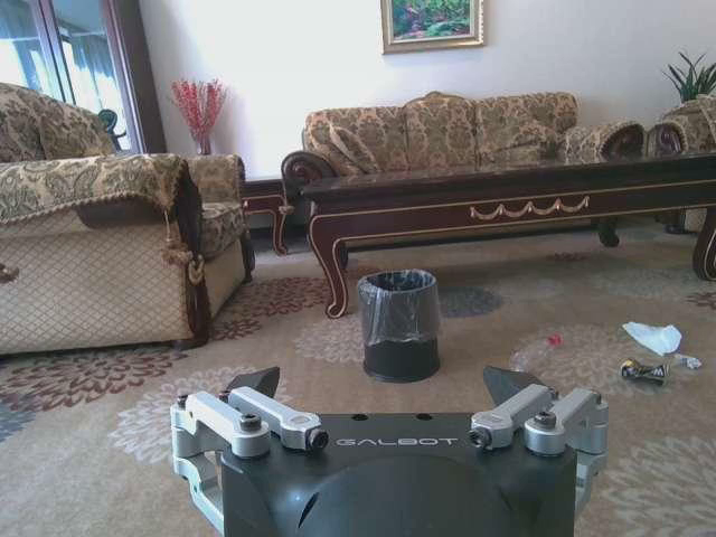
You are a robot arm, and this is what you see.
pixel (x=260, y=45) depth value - 335 cm
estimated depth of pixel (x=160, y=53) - 333 cm
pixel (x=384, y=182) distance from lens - 159 cm
